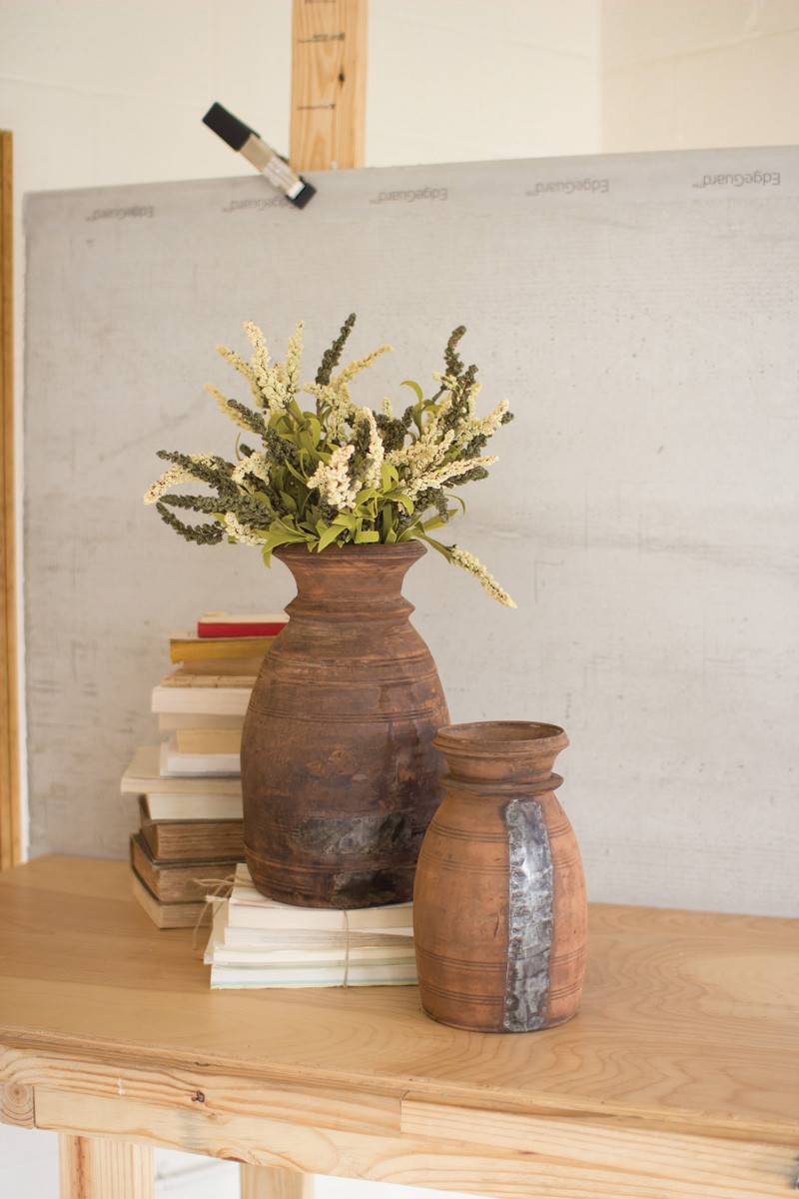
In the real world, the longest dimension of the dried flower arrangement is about 0.3 m.
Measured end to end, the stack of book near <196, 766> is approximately 0.3 m.
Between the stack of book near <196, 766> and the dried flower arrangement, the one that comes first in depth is the dried flower arrangement.
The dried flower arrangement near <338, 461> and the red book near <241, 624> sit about 0.3 m from each other.
